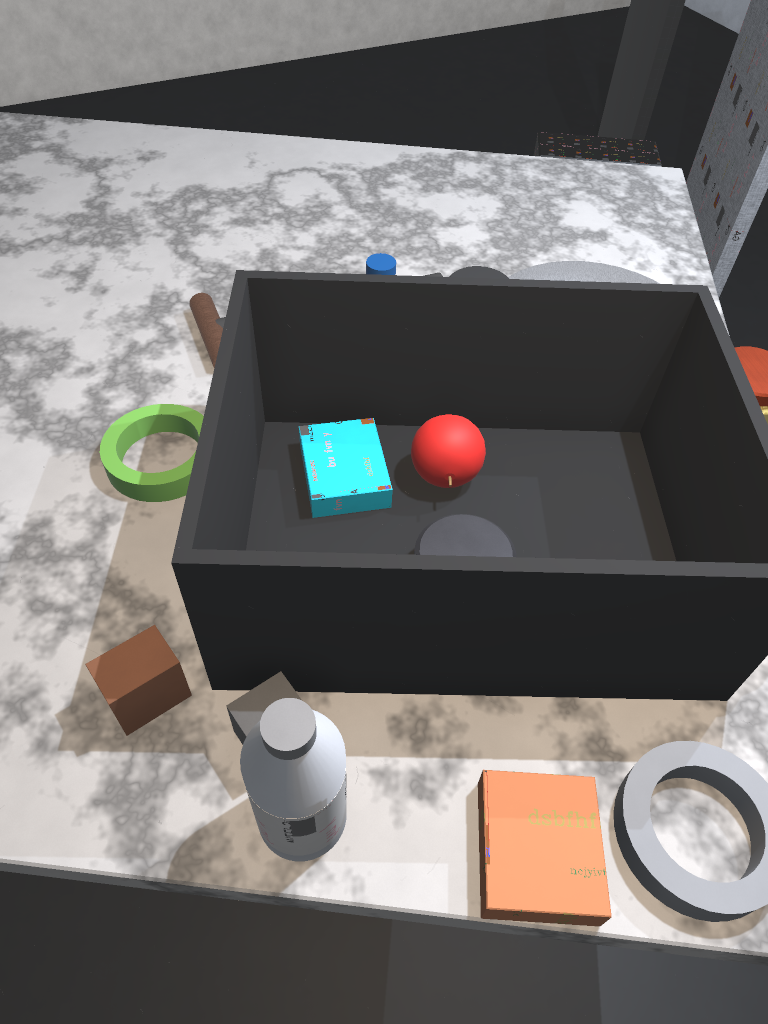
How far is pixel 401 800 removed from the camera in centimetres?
53.8

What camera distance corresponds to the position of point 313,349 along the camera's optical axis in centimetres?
69.3

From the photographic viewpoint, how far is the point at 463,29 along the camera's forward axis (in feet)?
11.617

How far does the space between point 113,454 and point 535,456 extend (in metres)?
0.400

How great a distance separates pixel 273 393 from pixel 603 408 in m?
0.322

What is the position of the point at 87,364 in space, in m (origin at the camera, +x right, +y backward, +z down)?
(-0.317, -0.815, -0.158)

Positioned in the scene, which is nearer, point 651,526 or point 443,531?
point 443,531

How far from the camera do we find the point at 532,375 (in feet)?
2.347

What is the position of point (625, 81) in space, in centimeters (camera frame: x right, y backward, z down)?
(79.4, -250.7, -141.5)

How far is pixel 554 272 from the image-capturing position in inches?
36.17

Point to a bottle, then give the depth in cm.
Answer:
[296,780], 42.1 cm

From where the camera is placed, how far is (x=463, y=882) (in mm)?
506

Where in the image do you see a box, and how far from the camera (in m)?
(541, 849), 0.493 m

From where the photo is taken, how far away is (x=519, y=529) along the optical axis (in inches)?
27.16

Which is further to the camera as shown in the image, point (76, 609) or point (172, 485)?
point (172, 485)

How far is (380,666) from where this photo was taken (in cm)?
55.4

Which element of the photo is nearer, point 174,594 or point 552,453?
point 174,594

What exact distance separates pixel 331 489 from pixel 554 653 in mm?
248

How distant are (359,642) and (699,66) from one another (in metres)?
3.814
